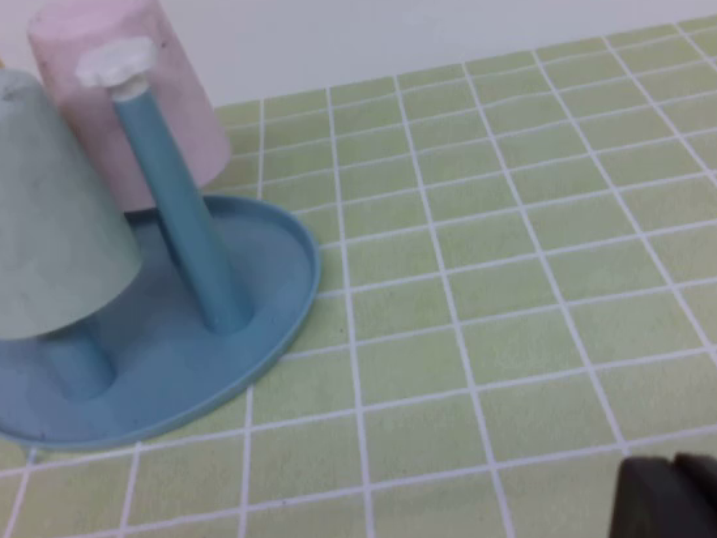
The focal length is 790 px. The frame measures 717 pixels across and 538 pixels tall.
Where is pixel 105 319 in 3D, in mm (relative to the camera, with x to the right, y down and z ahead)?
(-134, 27, 419)

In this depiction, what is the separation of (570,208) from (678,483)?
0.347 metres

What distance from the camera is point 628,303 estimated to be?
1.229 ft

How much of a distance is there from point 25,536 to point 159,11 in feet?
0.783

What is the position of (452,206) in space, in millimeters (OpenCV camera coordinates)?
(54, -36, 453)

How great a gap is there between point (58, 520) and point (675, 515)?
30.4 cm

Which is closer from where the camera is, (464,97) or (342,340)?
(342,340)

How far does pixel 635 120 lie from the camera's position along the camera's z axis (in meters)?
0.487

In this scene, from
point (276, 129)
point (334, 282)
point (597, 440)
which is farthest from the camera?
point (276, 129)

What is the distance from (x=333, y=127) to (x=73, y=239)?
265mm

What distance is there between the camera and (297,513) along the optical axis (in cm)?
31.7

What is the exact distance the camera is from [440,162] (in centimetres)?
48.9

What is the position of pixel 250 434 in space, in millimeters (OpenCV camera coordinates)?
(-49, 74, 351)

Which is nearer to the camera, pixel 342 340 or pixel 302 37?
pixel 342 340

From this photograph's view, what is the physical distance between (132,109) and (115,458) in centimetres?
15.6

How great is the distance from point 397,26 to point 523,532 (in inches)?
15.00

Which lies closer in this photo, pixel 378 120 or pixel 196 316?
pixel 196 316

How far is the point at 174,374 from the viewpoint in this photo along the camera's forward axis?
1.244 feet

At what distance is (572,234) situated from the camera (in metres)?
0.417

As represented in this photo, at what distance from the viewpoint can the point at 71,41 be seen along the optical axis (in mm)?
338

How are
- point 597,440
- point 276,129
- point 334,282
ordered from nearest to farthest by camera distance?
point 597,440
point 334,282
point 276,129

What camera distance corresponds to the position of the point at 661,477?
0.340ft

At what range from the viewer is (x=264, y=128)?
0.558 metres
